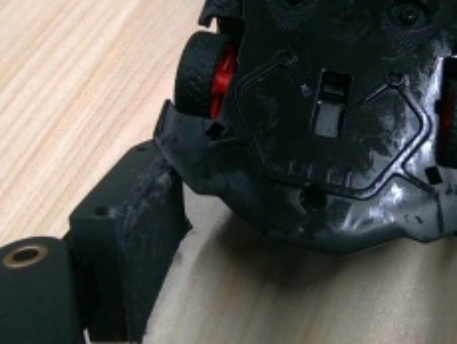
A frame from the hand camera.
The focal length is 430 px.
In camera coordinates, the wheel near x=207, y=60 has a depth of 83 mm.
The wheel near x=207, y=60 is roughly 10 mm across.
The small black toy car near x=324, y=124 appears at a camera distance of 81 mm.
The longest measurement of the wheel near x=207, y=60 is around 17 mm.
